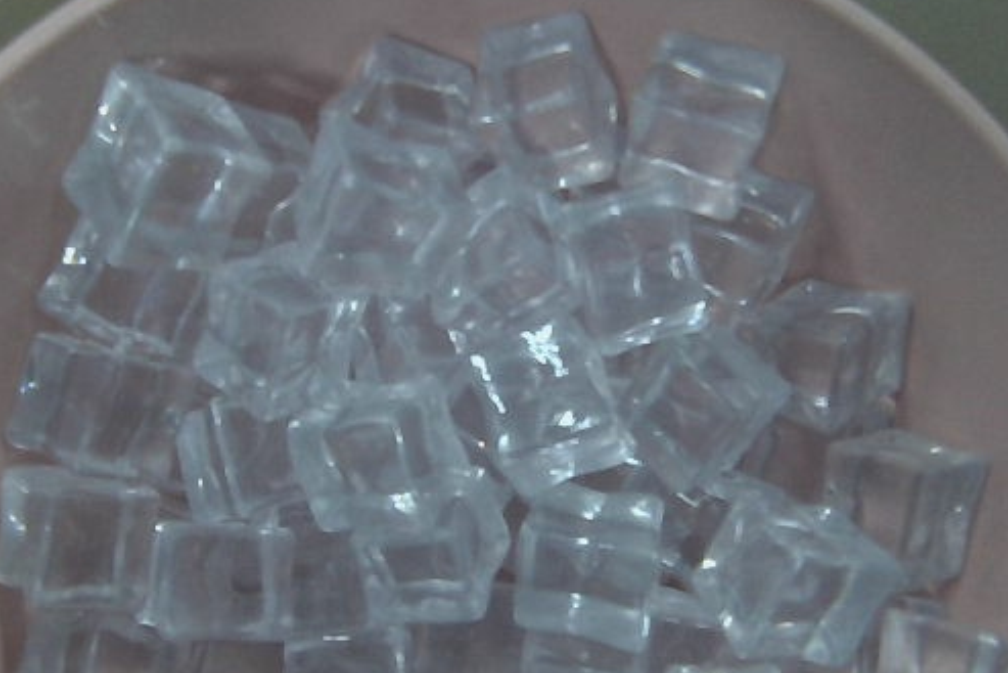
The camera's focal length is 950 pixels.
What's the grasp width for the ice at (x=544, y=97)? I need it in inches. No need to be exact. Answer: 1 inch
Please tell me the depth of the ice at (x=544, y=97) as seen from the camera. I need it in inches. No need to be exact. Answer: 6 inches
